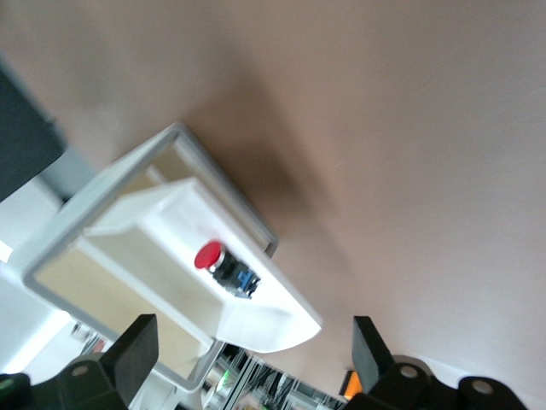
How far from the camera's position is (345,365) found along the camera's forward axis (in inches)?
38.92

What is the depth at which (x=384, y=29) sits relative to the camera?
27.6 cm

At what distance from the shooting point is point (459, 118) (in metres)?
0.30

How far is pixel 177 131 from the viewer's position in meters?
0.51

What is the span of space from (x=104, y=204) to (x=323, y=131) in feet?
0.95

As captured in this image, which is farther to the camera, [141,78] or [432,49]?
[141,78]

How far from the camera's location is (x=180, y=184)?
0.33 meters

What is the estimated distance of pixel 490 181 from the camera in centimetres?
33.0

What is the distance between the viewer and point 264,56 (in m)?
0.35

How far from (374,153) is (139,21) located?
32.1cm

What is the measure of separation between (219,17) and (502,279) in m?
0.46

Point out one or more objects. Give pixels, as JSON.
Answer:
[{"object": "drawer", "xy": [264, 320]}]

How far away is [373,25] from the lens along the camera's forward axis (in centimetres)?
27.7

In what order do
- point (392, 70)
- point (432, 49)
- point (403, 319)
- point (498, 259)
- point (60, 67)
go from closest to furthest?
1. point (432, 49)
2. point (392, 70)
3. point (498, 259)
4. point (60, 67)
5. point (403, 319)

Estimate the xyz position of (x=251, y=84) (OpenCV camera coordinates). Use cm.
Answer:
(-2.9, -14.4, 38.6)

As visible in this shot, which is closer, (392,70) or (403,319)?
(392,70)

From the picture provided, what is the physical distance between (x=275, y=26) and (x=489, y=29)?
18.1 cm

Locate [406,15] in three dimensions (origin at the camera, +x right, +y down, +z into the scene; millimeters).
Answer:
(104, -153, 261)
